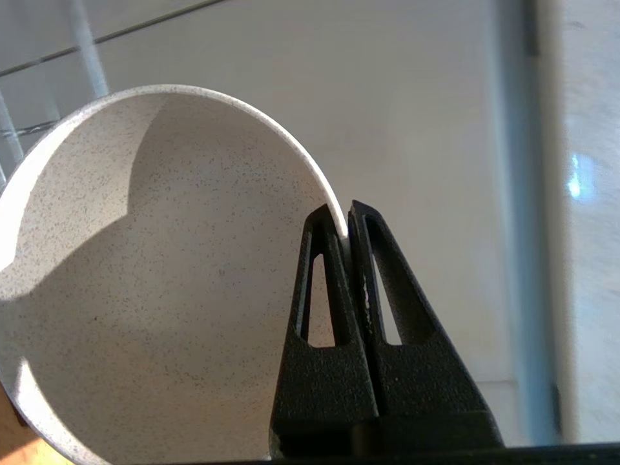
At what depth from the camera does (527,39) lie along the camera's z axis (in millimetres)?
233

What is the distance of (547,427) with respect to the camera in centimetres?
30.4

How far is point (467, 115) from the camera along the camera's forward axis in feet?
0.915

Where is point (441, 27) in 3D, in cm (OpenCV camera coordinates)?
(8.3, -13.0, 26.5)

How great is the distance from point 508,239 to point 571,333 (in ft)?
0.239

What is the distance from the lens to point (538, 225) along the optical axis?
258mm

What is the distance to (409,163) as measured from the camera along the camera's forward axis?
11.75 inches

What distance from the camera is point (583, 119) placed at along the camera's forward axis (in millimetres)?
219

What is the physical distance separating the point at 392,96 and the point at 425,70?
0.026 meters

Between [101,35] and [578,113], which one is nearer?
[578,113]

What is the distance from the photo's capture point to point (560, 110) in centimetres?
22.3

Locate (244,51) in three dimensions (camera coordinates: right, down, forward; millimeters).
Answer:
(-46, -128, 297)

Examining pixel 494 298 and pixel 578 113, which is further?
pixel 494 298

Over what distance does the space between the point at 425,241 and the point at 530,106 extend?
11.6cm

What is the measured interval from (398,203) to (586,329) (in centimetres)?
14.4

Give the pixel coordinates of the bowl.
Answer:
[159,278]

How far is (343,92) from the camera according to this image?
29.2 cm
